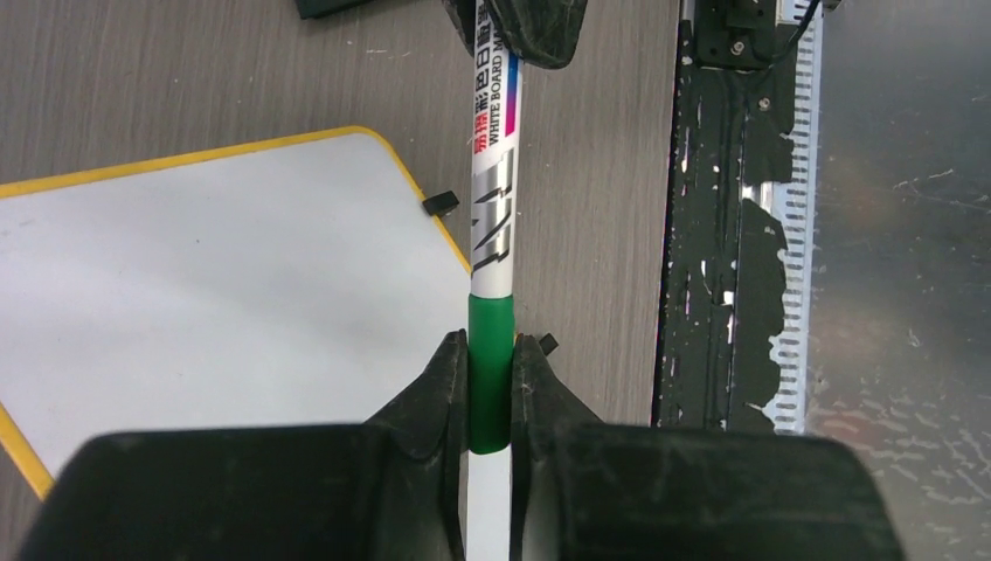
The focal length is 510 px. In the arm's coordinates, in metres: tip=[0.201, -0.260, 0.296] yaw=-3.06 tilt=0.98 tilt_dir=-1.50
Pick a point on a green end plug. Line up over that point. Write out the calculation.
Green end plug: pixel (490, 312)
Going straight down, the gripper lands at: (486, 338)
Error right in the picture ≈ 0.001 m
Error up in the picture ≈ 0.007 m
Picture right, in the arm's axes = (cos(yaw), sin(yaw)) = (cos(-3.06), sin(-3.06)) = (-0.997, -0.082)
Picture up, in the arm's axes = (-sin(yaw), cos(yaw)) = (0.082, -0.997)
Move = error right * picture right + error up * picture up = 0.001 * (-0.997, -0.082) + 0.007 * (0.082, -0.997) = (0.000, -0.007) m
New position = tip + move = (0.201, -0.260) + (0.000, -0.007) = (0.201, -0.267) m
Distance to move = sqrt(0.000^2 + (-0.007)^2) = 0.007 m
Lined up before the move (within 0.02 m)? 0.007 < 0.02, so yes
